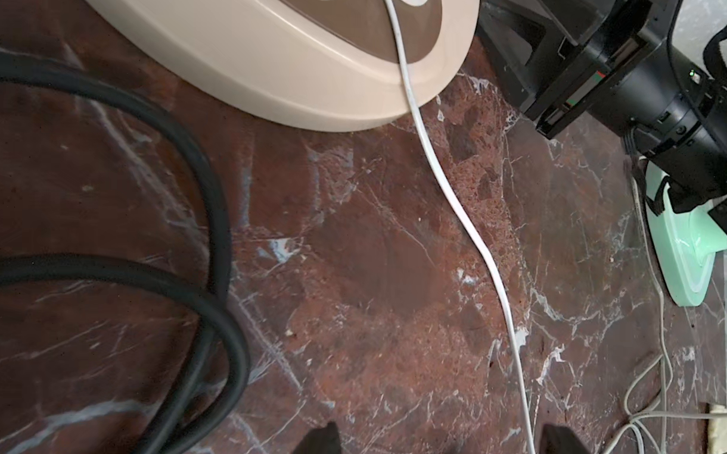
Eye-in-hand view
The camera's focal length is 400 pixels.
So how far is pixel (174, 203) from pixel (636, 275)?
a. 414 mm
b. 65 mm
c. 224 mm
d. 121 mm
a. 414 mm
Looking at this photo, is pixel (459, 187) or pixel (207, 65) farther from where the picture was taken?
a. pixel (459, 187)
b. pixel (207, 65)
a. pixel (459, 187)
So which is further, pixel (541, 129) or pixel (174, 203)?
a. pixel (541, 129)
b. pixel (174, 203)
a. pixel (541, 129)
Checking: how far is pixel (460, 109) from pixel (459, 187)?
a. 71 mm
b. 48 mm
b. 48 mm
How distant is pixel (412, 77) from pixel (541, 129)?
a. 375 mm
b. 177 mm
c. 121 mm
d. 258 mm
c. 121 mm
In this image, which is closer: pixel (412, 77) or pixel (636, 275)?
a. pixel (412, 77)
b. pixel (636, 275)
a. pixel (412, 77)
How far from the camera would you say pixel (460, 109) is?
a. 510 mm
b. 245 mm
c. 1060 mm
b. 245 mm
